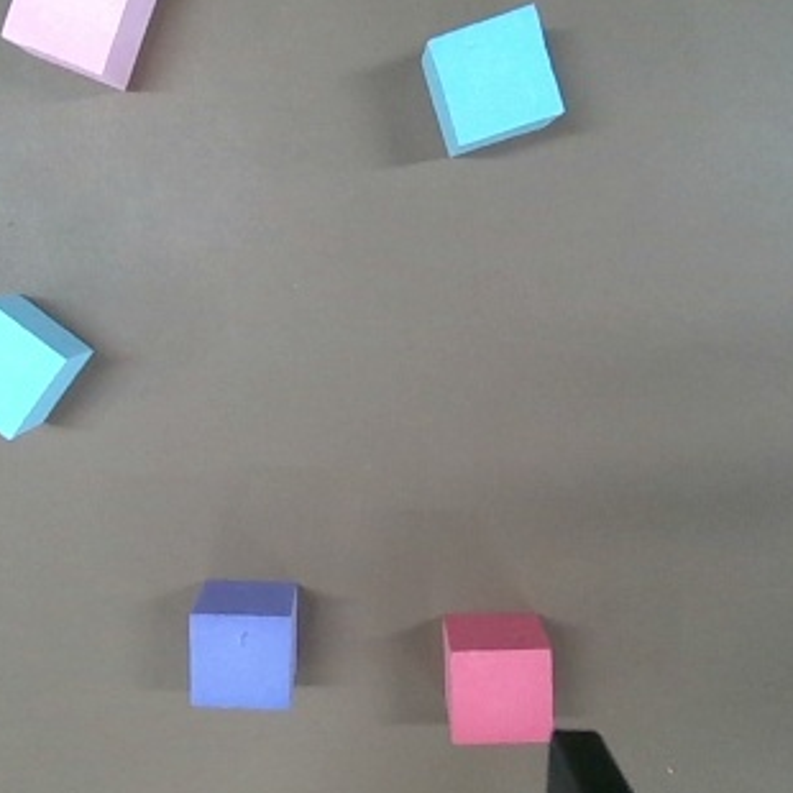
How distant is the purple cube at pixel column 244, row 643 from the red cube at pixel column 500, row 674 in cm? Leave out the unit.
15.2
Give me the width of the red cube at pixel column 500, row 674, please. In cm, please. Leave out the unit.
6.3
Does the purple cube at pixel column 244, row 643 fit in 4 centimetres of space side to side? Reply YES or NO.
NO
